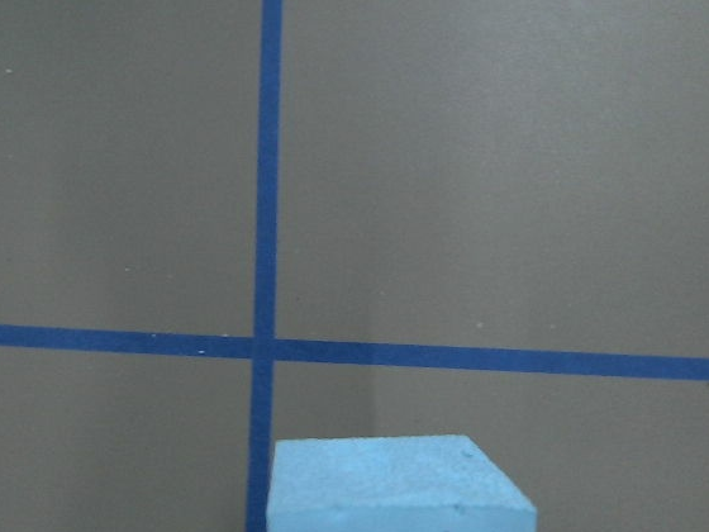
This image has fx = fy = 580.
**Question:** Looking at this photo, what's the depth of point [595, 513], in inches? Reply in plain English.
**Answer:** The distance from the camera to point [595, 513] is 10.3 in.

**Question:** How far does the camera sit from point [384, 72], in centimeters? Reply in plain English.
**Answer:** From the viewpoint of this photo, point [384, 72] is 28.1 cm away.

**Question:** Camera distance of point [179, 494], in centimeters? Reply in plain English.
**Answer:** Point [179, 494] has a depth from the camera of 26.6 cm.

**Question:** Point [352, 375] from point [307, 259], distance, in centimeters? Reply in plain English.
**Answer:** The segment joining point [352, 375] and point [307, 259] has a length of 5.8 cm.

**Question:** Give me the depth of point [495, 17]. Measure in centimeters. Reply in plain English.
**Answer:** Looking through the camera, point [495, 17] is about 28.2 cm away.

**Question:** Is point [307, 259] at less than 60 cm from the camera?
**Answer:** Yes.

